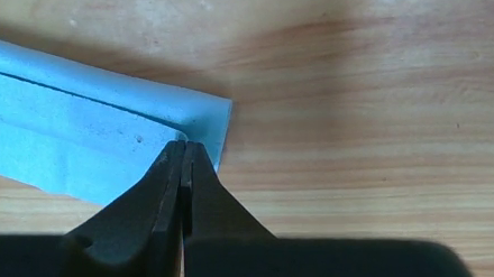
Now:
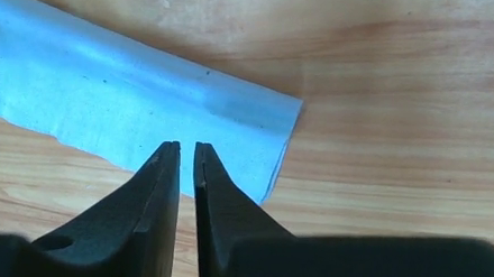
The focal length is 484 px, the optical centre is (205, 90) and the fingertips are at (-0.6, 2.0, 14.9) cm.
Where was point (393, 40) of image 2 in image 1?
[312, 43]
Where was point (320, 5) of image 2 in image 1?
[232, 12]
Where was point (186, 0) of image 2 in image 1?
[94, 17]
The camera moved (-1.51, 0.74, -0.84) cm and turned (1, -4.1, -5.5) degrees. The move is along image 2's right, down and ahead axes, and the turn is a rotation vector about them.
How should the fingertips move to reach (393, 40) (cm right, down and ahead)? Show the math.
Same point in image 1: (312, 43)
Lens distortion: small
Corrected for the turn = (312, 43) rotated by (-1, 4.1, 5.5) degrees = (352, 63)
Disparity in x = 352 - 393 = -41 px
Pixels from centre = 352 - 205 = 147 px
Depth = (focal length · move right - pixels from centre · move ahead) / disparity = (484 · (-1.51) - 147 · (-0.84)) / (-41) = (-730.84 - (-123.48)) / (-41) = -607.36 / (-41) = 14.8 cm
Right of the camera = (x - centre x) · depth / focal length = (393 - 205) · 14.8 / 484 = 5.7 cm
Down from the camera = (y - centre y) · depth / focal length = (40 - 90) · 14.8 / 484 = -1.5 cm
From the fingertips = (right, down, depth) - fingertips = (5.7, -1.5, 14.8) - (-0.6, 2.0, 14.9) = (6.3, -3.5, -0.1) cm
Would closing now pinch that exact spot? no
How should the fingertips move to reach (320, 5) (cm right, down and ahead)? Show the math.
Same point in image 1: (232, 12)
Lens distortion: small
Corrected for the turn = (232, 12) rotated by (-1, 4.1, 5.5) degrees = (274, 25)
Disparity in x = 274 - 320 = -46 px
Pixels from centre = 274 - 205 = 69 px
Depth = (focal length · move right - pixels from centre · move ahead) / disparity = (484 · (-1.51) - 69 · (-0.84)) / (-46) = (-730.84 - (-57.96)) / (-46) = -672.88 / (-46) = 14.6 cm
Right of the camera = (x - centre x) · depth / focal length = (320 - 205) · 14.6 / 484 = 3.5 cm
Down from the camera = (y - centre y) · depth / focal length = (5 - 90) · 14.6 / 484 = -2.6 cm
From the fingertips = (right, down, depth) - fingertips = (3.5, -2.6, 14.6) - (-0.6, 2.0, 14.9) = (4.1, -4.6, -0.3) cm
Would closing now pinch that exact spot? no
